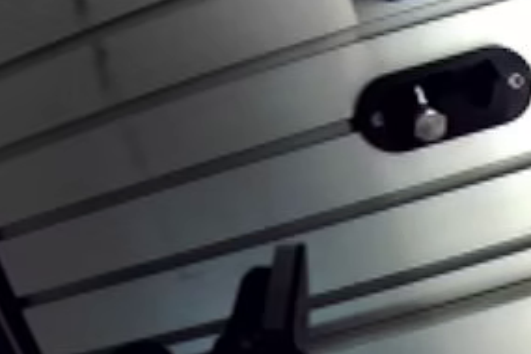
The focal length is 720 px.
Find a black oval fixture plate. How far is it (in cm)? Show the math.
Location: (477, 84)
Endpoints: (432, 61), (453, 139)
Size in pixels = √((453 − 432)² + (139 − 61)²) = 81 px
Physical size ≈ 4.5 cm
Distance from the camera = focal length × physical size / size in pixels = 720 × 4.5 / 81 = 40.0 cm
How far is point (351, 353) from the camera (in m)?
0.445
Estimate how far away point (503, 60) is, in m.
0.399
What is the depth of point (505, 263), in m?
0.438
